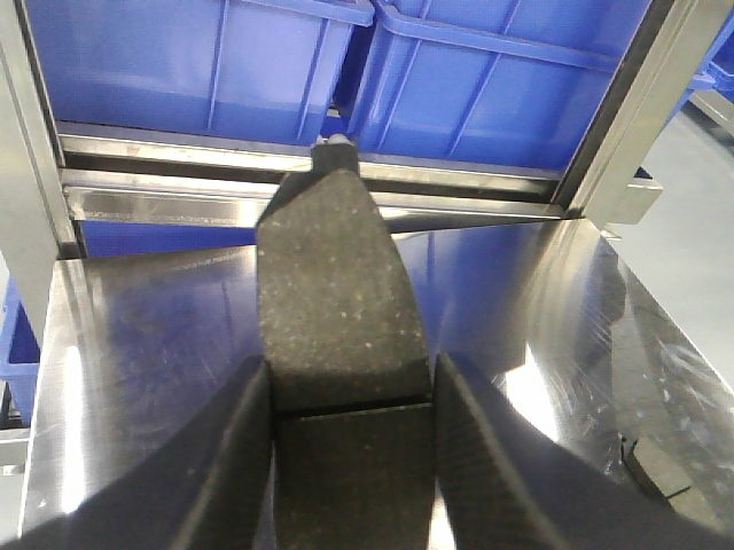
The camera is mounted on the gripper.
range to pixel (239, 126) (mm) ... 632
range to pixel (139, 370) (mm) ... 472
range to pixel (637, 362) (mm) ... 555
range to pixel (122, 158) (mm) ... 566
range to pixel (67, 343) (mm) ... 483
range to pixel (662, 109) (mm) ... 628
